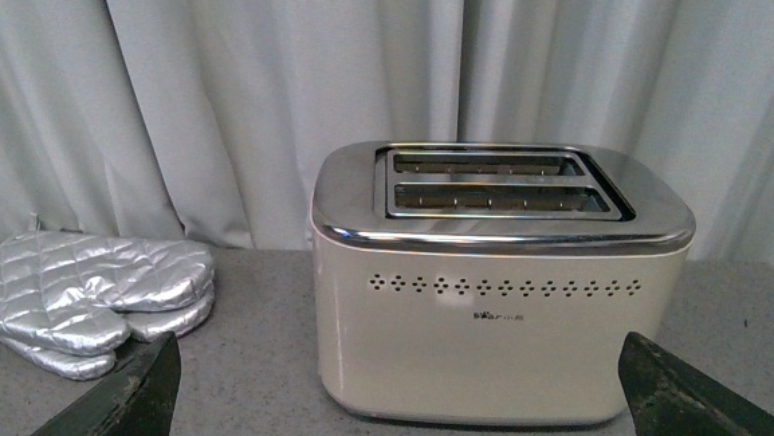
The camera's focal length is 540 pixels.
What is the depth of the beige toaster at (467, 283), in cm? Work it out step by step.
True size: about 23.1 cm
Edge pixels: (315, 281), (672, 287)
Size in the image = sqrt((672 - 315)^2 + (287 - 281)^2) = 357 px
Distance = focal length * true size / size in the image = 540 * 23.1 / 357 = 34.9 cm
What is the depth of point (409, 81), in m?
0.544
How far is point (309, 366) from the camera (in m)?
0.474
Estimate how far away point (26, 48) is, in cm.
53.2
